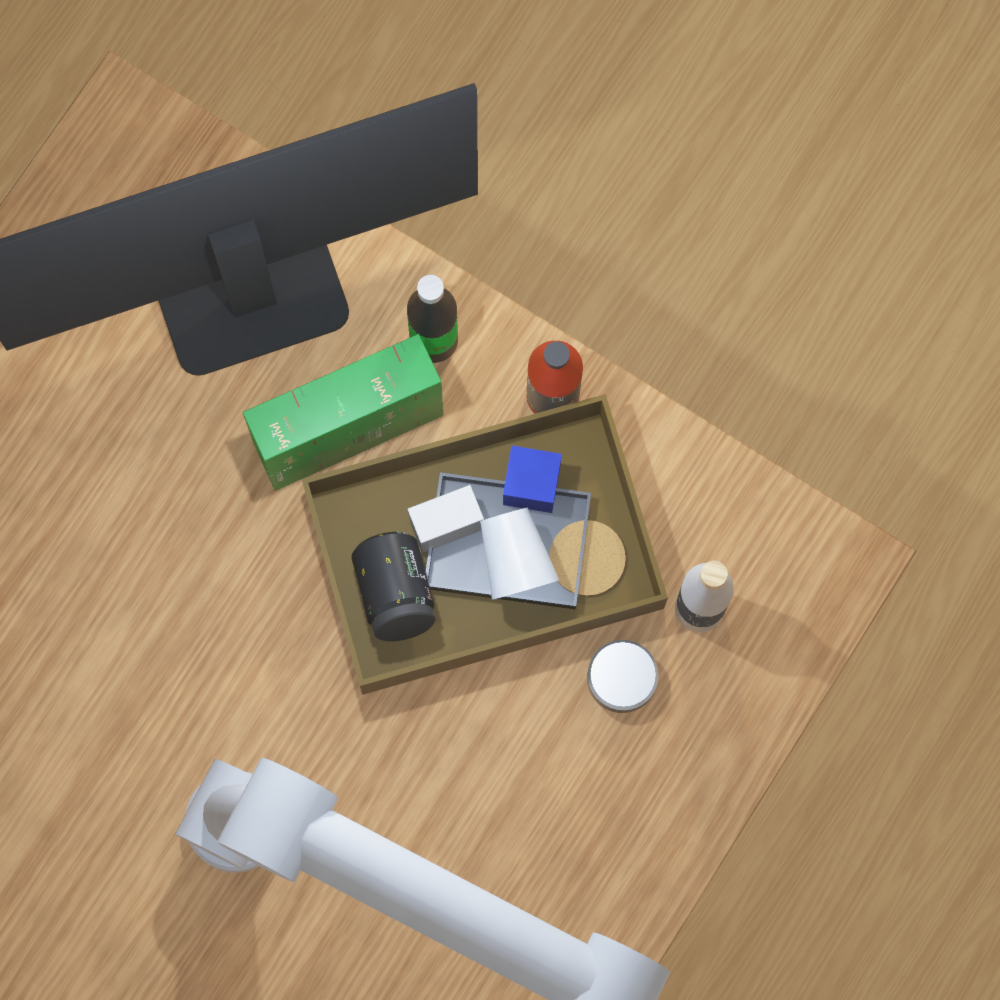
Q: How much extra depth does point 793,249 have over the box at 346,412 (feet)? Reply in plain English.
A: Compared with the box at 346,412, point 793,249 is farther from the lens by 3.8 ft.
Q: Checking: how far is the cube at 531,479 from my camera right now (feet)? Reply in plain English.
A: The cube at 531,479 sits 11.3 ft from the camera.
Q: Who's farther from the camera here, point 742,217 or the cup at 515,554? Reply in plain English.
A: Out of point 742,217 and the cup at 515,554, the one further from the camera is point 742,217.
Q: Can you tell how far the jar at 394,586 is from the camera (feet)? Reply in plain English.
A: Along the camera's viewing axis, the jar at 394,586 is 11.1 ft out.
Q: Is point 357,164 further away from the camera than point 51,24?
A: No
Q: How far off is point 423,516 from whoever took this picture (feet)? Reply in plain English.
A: In this image, the depth of point 423,516 is roughly 11.3 ft.
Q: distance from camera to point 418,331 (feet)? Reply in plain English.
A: From the lens, point 418,331 is about 11.2 ft away.
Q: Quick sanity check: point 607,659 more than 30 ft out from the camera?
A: No
